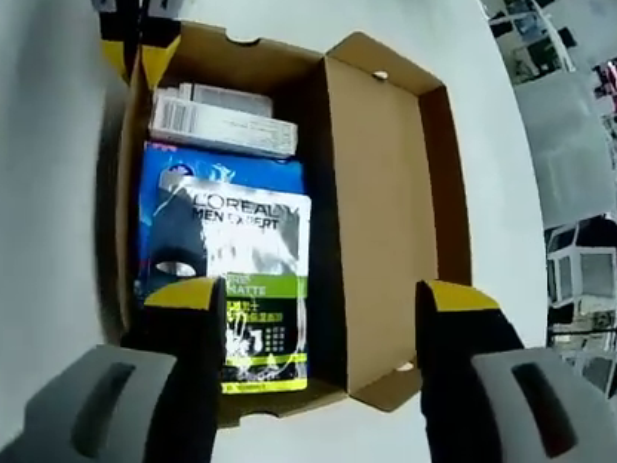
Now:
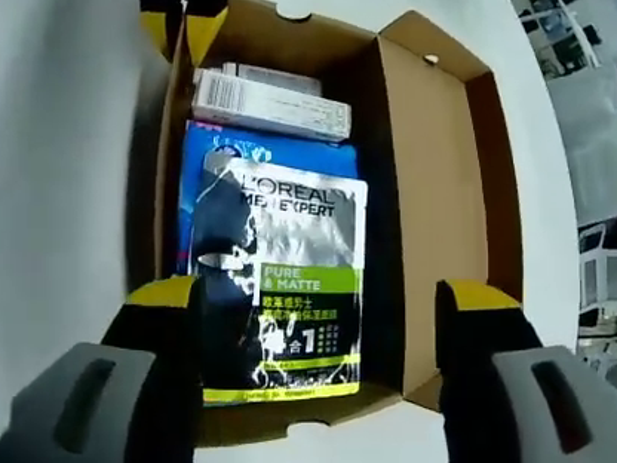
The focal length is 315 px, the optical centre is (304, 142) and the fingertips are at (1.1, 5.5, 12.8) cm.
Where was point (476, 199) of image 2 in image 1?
[426, 208]
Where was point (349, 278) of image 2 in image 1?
[293, 284]
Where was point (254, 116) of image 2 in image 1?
[204, 138]
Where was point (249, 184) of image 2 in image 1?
[200, 200]
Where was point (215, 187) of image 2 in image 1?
[170, 203]
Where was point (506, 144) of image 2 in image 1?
[456, 155]
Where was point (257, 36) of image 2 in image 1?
[210, 59]
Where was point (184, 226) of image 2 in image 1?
[144, 237]
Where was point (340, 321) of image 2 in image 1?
[285, 323]
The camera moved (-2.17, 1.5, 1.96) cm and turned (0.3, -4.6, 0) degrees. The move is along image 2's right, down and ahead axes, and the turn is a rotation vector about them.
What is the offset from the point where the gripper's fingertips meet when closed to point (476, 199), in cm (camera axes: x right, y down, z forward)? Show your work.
In image 1: (426, 208)
Lens distortion: too large to triangulate
Estimated depth ≈ 28.3 cm
Right of the camera ≈ 17.6 cm
Down from the camera ≈ 5.8 cm
From the fingertips = (right, down, depth) − fingertips = (17.6, 5.8, 28.3) − (1.1, 5.5, 12.8) = (16.5, 0.3, 15.5) cm
Between the fingers? no
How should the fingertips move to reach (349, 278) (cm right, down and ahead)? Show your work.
In image 1: (293, 284)
Lens distortion: too large to triangulate
Estimated depth ≈ 20.4 cm
Right of the camera ≈ 3.2 cm
Down from the camera ≈ 9.5 cm
From the fingertips = (right, down, depth) − fingertips = (3.2, 9.5, 20.4) − (1.1, 5.5, 12.8) = (2.1, 4.0, 7.6) cm
Between the fingers? no
